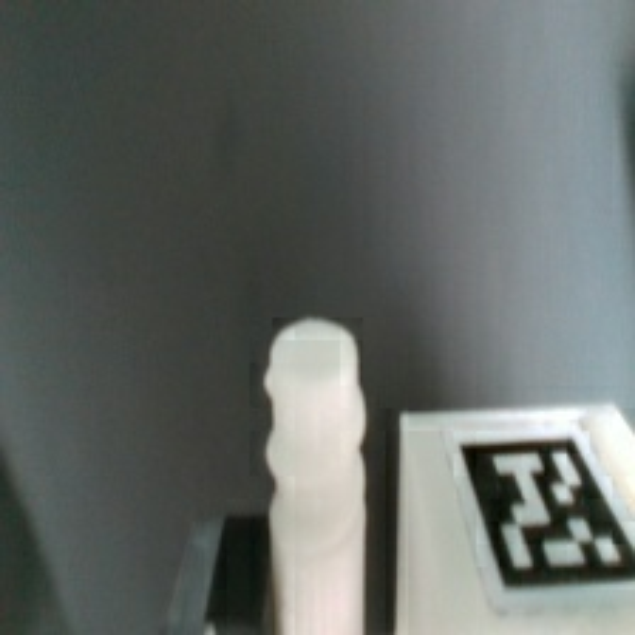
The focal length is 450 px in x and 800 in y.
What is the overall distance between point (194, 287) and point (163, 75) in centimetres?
3.8

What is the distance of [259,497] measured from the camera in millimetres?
148

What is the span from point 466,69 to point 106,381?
0.416ft

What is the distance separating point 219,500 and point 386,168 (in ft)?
0.27

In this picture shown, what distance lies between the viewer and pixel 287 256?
14.2 centimetres

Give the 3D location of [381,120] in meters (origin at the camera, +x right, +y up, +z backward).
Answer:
(0.018, 0.033, -0.138)

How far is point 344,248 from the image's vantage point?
141 millimetres

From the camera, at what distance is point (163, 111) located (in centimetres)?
14.0

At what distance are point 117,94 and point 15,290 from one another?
5.0 cm

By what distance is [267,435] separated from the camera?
0.15 meters

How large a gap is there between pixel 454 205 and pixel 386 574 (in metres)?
0.07

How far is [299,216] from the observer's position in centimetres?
14.1

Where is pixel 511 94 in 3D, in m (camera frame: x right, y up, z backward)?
(0.057, 0.037, -0.136)

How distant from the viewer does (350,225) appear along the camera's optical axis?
14.1cm

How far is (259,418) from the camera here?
0.15 meters

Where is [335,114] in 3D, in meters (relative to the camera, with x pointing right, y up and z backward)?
(0.004, 0.034, -0.138)

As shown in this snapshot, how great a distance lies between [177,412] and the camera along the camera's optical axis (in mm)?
147
